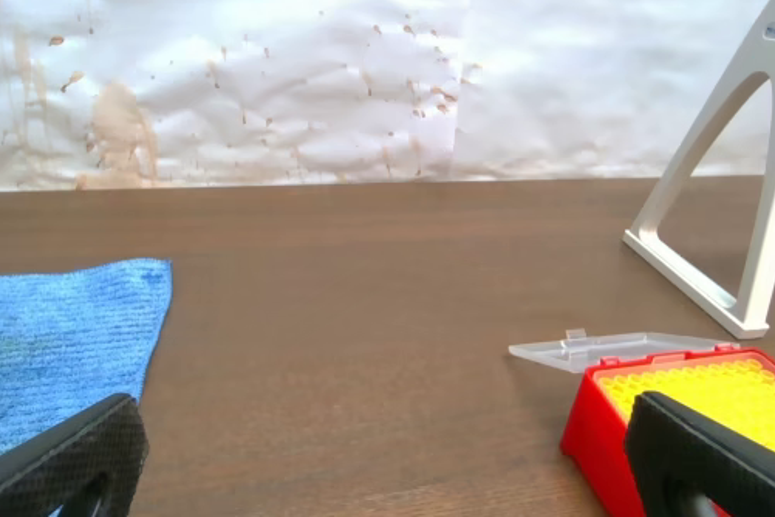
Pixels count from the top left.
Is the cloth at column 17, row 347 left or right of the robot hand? Going by the photo, left.
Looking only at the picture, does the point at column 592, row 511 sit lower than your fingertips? Yes.
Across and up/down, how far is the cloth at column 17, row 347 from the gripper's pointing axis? You'd move 10.0 inches left and 5.5 inches down.
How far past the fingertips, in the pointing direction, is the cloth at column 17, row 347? 7.2 inches or so.
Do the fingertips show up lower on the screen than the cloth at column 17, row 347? Yes.
